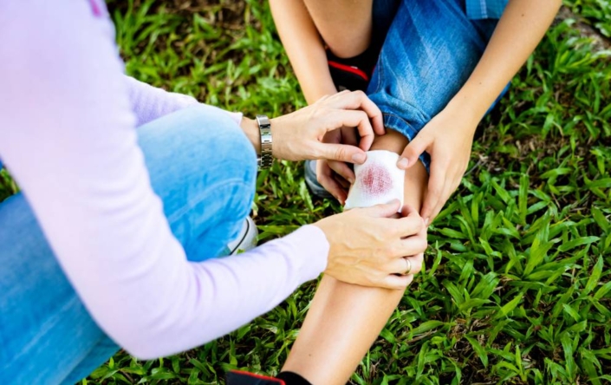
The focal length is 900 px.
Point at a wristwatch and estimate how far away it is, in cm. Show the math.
Pixel: (264, 142)
Endpoints: (263, 115), (265, 167)
Size in the image = √((265 − 263)² + (167 − 115)²) = 52 px
Actual size ≈ 6.0 cm
Distance from the camera = focal length × actual size ÷ size in the image = 900 × 6.0 ÷ 52 = 103.8 cm
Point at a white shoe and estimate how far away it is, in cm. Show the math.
Pixel: (244, 238)
Endpoints: (233, 254), (254, 222)
Size in the image = √((254 − 233)² + (254 − 222)²) = 38 px
Actual size ≈ 4.9 cm
Distance from the camera = focal length × actual size ÷ size in the image = 900 × 4.9 ÷ 38 = 116.1 cm
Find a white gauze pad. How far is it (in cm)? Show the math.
Pixel: (376, 180)
Endpoints: (347, 209), (398, 155)
Size in the image = √((398 − 347)² + (209 − 155)²) = 74 px
Actual size ≈ 8.4 cm
Distance from the camera = focal length × actual size ÷ size in the image = 900 × 8.4 ÷ 74 = 102.2 cm
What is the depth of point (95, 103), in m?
0.70
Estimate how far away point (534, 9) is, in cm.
105.1
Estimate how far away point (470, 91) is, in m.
1.05
